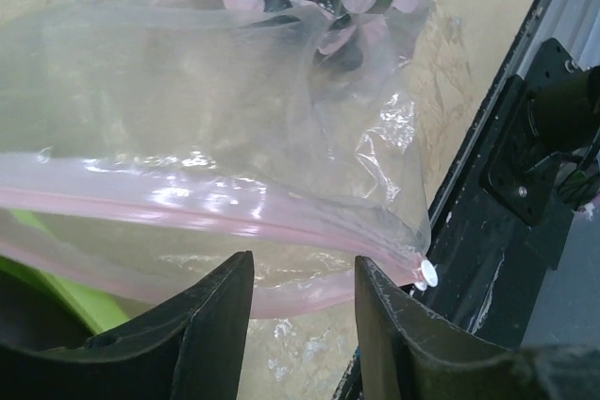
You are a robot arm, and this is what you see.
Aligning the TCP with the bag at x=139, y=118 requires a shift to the left.
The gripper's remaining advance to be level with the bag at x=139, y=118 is 4 inches.
